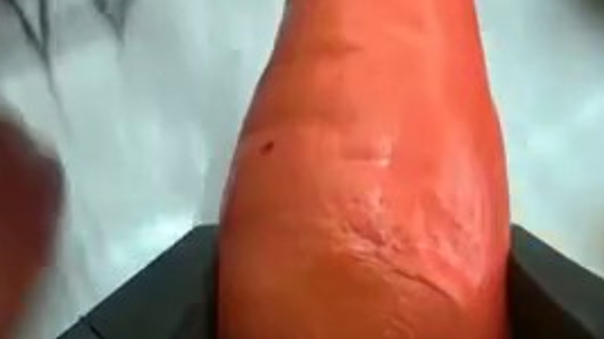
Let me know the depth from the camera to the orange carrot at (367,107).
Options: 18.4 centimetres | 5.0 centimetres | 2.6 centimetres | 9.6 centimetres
9.6 centimetres
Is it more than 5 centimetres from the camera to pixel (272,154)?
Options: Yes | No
Yes
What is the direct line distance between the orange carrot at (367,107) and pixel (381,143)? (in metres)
0.006 metres
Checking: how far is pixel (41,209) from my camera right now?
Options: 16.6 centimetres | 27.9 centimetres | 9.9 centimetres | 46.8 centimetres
16.6 centimetres
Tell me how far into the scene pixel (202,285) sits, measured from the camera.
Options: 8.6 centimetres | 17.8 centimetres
8.6 centimetres
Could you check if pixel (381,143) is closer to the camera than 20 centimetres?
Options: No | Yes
Yes
